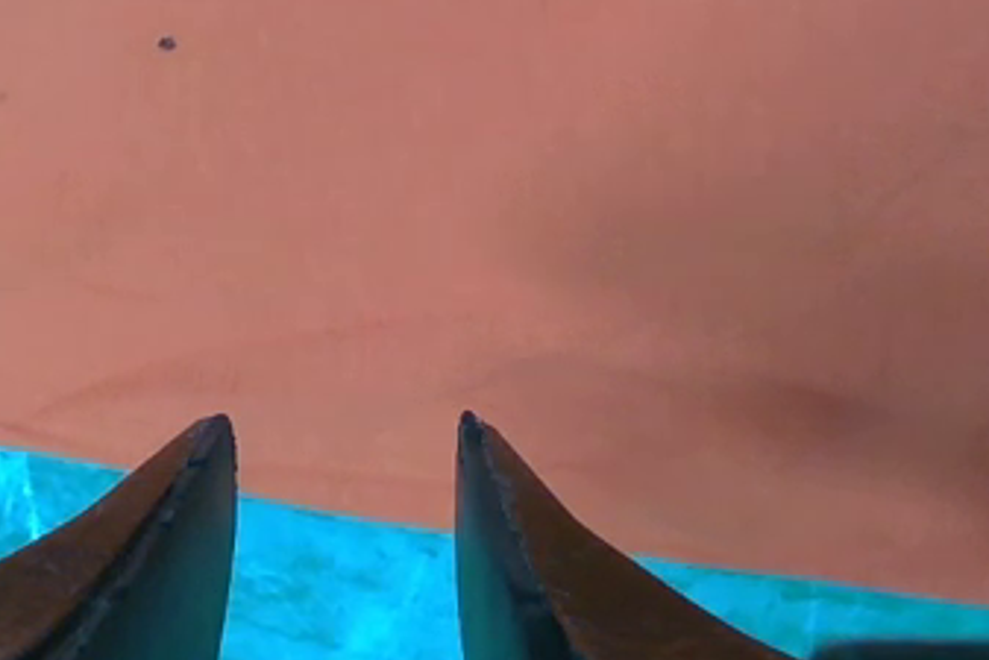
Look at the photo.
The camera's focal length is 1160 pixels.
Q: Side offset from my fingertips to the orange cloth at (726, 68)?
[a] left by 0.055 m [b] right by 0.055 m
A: b
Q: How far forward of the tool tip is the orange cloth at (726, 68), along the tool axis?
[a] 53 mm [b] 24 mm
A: a
